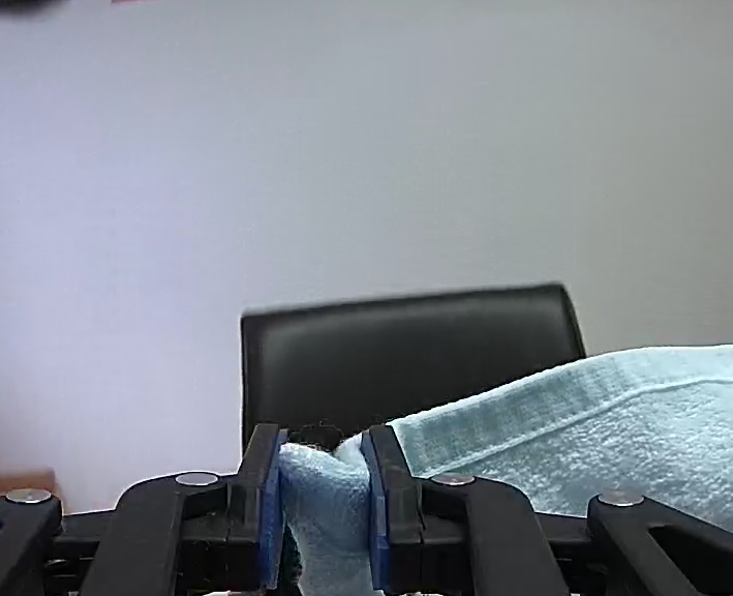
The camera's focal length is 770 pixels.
Tell me the distance from the viewpoint to the surface at (667, 76). Tell me briefly.
=> 6.2 feet, roughly.
What's the straight distance from the surface at (667, 117) over to the surface at (202, 560)? Tell me briefly.
=> Roughly 6.7 feet in a straight line.
Camera distance of the surface at (667, 117)? Tell me briefly.
=> 6.3 feet.
